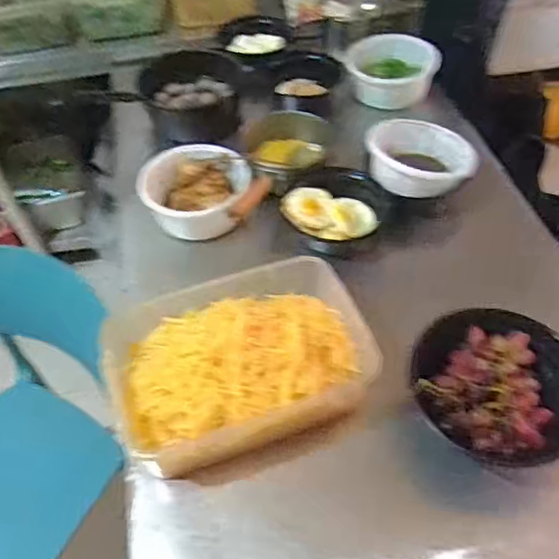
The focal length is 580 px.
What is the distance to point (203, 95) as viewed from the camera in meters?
1.120

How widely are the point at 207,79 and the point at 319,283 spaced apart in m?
0.578

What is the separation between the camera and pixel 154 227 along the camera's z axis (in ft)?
3.012

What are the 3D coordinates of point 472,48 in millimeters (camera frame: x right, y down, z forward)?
(444, -532, 1325)

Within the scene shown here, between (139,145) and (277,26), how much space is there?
1.332ft

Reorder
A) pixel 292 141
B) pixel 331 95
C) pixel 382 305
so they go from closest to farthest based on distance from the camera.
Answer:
pixel 382 305
pixel 292 141
pixel 331 95

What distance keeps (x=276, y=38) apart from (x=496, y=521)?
0.990m

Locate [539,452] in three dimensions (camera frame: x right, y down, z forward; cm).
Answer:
(28.5, 19.0, 63.1)

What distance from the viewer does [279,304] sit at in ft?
2.441

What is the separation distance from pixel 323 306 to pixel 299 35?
0.700 meters

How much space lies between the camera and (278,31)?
1208 mm

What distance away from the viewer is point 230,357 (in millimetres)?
663

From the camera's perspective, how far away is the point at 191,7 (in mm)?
1228

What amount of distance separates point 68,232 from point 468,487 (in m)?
1.359

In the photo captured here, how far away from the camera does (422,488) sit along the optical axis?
2.200ft

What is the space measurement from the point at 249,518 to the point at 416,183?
22.08 inches

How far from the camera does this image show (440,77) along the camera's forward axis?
1362 millimetres

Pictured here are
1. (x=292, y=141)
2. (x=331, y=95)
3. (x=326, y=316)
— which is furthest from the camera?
(x=331, y=95)

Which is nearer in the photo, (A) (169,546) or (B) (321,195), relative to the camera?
(A) (169,546)

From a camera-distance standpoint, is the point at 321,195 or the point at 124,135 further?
the point at 124,135

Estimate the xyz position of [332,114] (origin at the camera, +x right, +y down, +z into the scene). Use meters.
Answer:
(0.103, -0.324, 1.129)

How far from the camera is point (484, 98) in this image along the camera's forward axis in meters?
1.328

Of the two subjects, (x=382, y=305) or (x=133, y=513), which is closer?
(x=133, y=513)
